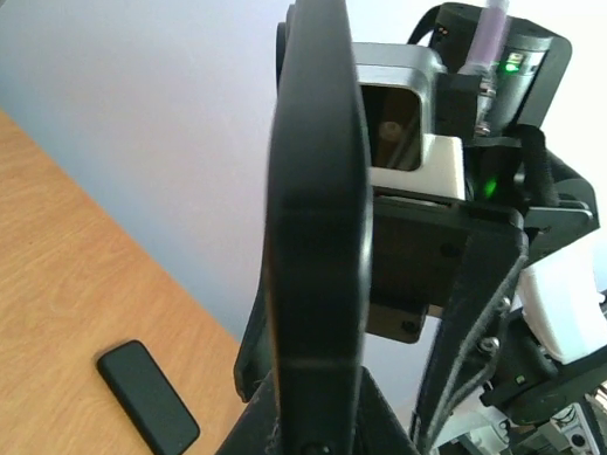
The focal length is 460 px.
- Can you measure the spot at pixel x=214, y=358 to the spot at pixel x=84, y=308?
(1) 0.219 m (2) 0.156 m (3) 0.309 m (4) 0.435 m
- 1
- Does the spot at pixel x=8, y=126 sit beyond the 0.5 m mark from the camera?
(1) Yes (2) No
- 1
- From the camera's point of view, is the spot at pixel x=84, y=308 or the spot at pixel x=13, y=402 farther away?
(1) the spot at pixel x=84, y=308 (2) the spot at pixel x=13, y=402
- 1
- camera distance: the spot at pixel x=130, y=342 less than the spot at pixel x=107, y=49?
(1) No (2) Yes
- 2
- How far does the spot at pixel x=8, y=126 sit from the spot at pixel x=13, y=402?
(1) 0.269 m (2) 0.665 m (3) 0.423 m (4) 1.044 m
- 3
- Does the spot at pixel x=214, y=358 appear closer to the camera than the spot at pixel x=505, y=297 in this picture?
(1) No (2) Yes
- 1
